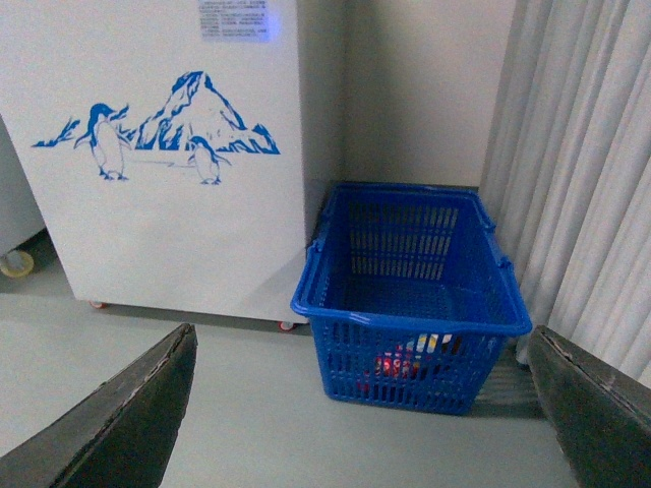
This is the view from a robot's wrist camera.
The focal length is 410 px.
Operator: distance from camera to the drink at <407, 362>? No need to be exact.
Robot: In camera coordinates, the drink at <407, 362> has a depth of 66 cm.
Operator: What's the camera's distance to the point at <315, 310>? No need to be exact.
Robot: The depth of the point at <315, 310> is 60 cm.
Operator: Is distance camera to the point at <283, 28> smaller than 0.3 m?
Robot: no
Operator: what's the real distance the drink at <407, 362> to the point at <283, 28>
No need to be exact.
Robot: A straight line from the drink at <407, 362> to the point at <283, 28> would be 53 cm long.
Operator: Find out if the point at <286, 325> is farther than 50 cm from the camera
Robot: yes
